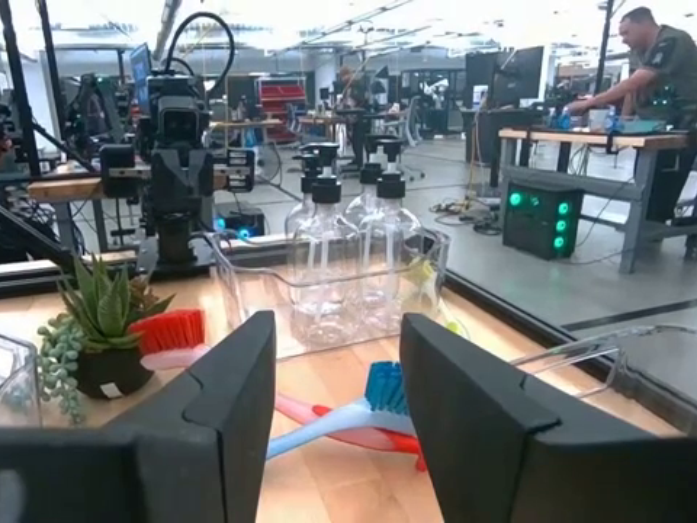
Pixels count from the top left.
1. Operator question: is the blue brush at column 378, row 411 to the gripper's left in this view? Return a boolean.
False
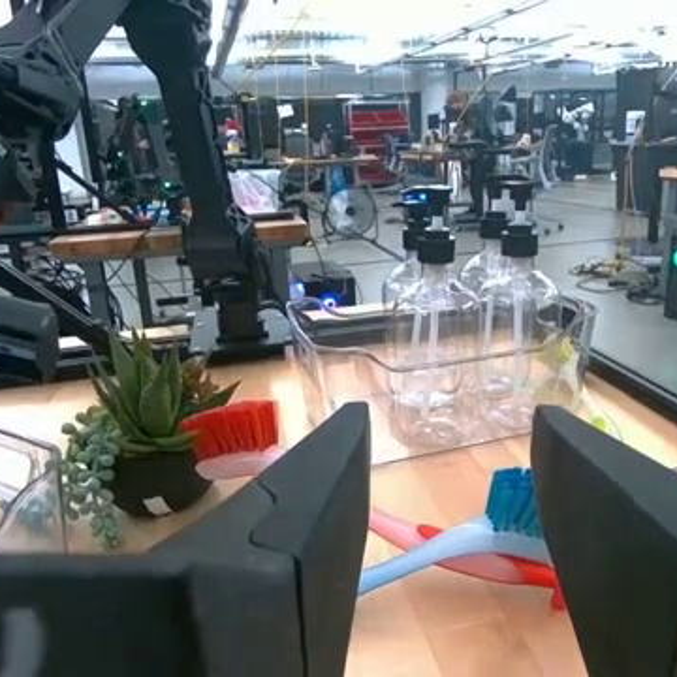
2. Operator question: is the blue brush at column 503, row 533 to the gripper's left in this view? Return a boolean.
False
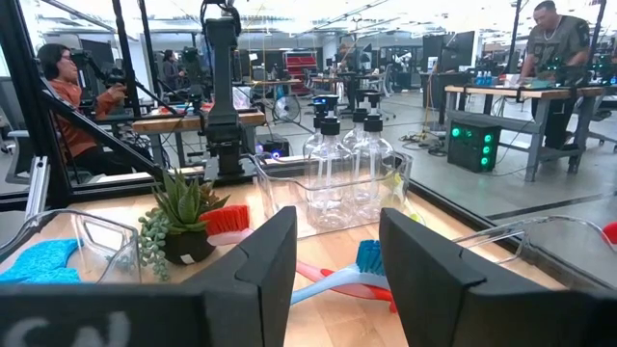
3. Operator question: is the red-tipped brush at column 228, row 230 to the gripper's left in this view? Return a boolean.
True
